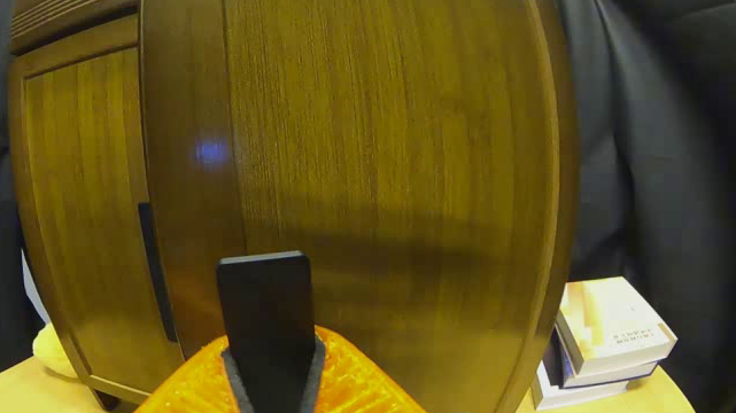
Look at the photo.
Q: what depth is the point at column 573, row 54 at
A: approx. 87.6 cm
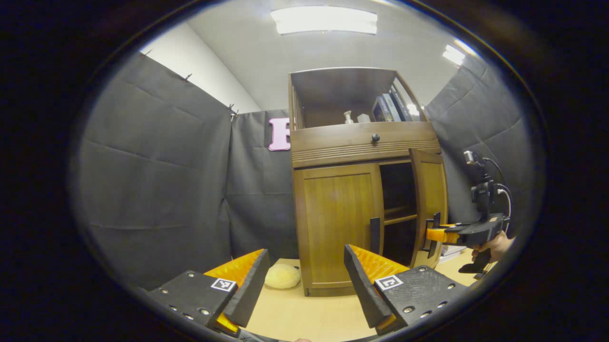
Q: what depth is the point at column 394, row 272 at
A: approx. 6.2 cm
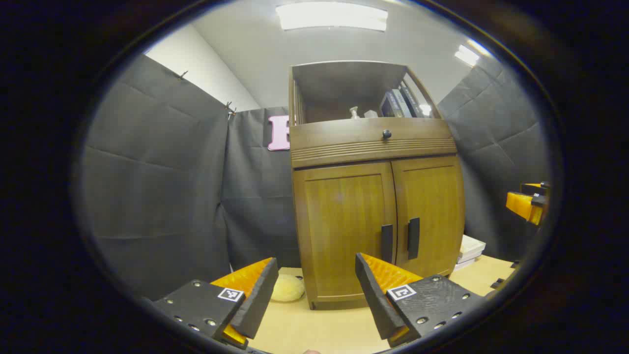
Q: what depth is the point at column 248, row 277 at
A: approx. 8.4 cm
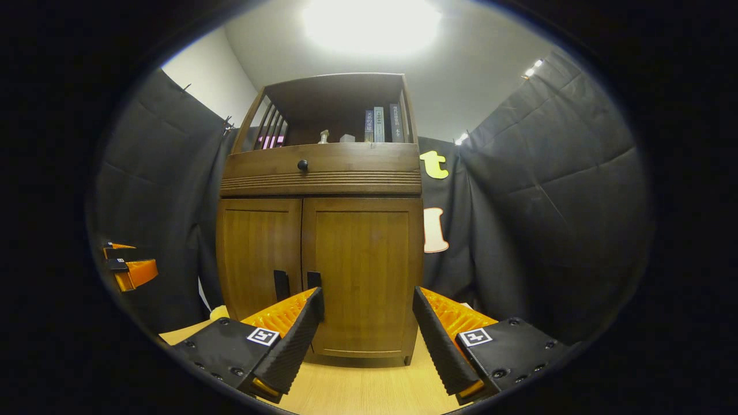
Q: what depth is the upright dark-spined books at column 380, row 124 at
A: approx. 59.9 cm
